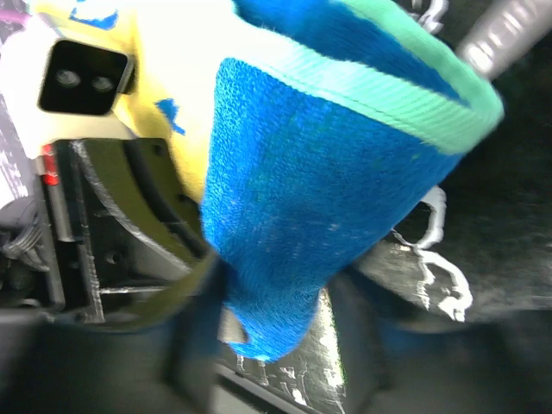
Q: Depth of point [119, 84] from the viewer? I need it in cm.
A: I'd say 18.4 cm.
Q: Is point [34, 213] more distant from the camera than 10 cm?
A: Yep
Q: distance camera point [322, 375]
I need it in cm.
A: 21.7 cm or so.
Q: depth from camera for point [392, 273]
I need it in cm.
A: The depth is 15.3 cm.
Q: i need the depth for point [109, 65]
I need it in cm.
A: Close to 17.3 cm.
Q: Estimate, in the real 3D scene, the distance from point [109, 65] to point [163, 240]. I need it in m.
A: 0.096 m or so.
